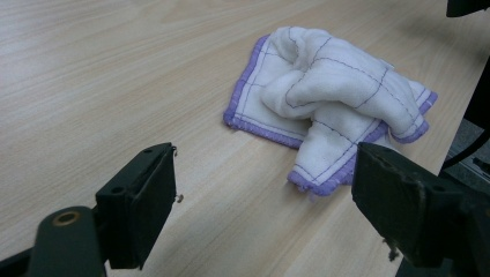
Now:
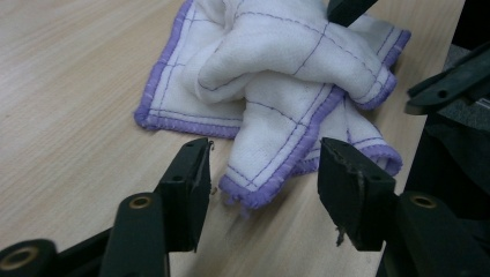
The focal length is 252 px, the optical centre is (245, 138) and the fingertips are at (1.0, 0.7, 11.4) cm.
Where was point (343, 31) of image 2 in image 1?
[394, 84]
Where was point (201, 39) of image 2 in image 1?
[274, 69]
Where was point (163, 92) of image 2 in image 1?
[244, 103]
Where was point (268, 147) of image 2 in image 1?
[328, 157]
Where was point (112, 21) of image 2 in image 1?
[204, 41]
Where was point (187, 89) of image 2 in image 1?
[265, 104]
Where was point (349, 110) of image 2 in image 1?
[387, 142]
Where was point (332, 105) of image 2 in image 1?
[377, 136]
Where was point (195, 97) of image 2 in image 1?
[271, 111]
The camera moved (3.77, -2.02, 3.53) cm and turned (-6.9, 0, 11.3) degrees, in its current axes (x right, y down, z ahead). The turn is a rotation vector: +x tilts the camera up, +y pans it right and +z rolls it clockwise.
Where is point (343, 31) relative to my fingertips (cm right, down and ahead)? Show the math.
In image 1: (394, 84)
Lens distortion: small
Corrected for the turn = (394, 84) rotated by (6.9, 0, -11.3) degrees = (383, 22)
Disparity in x = 383 - 343 = 40 px
Pixels from centre = 383 - 245 = 138 px
Depth = (focal length × move right - pixels from centre × move ahead) / disparity = (252 × 3.77 - 138 × 3.53) / 40 = (950.04 - 487.14) / 40 = 462.9 / 40 = 11.6 cm
Right of the camera = (x - centre x) × depth / focal length = (343 - 245) × 11.6 / 252 = 4.5 cm
Down from the camera = (y - centre y) × depth / focal length = (31 - 138) × 11.6 / 252 = -4.9 cm
From the fingertips = (right, down, depth) - fingertips = (4.5, -4.9, 11.6) - (1.0, 0.7, 11.4) = (3.5, -5.6, 0.2) cm
Would closing now pinch that exact spot? no
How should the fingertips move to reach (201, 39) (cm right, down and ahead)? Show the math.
In image 1: (274, 69)
Lens distortion: small
Corrected for the turn = (274, 69) rotated by (6.9, 0, -11.3) degrees = (257, 31)
Disparity in x = 257 - 201 = 56 px
Pixels from centre = 257 - 245 = 12 px
Depth = (focal length × move right - pixels from centre × move ahead) / disparity = (252 × 3.77 - 12 × 3.53) / 56 = (950.04 - 42.36) / 56 = 907.68 / 56 = 16.2 cm
Right of the camera = (x - centre x) × depth / focal length = (201 - 245) × 16.2 / 252 = -2.8 cm
Down from the camera = (y - centre y) × depth / focal length = (39 - 138) × 16.2 / 252 = -6.4 cm
From the fingertips = (right, down, depth) - fingertips = (-2.8, -6.4, 16.2) - (1.0, 0.7, 11.4) = (-3.8, -7.1, 4.8) cm
Would closing now pinch that exact spot? no
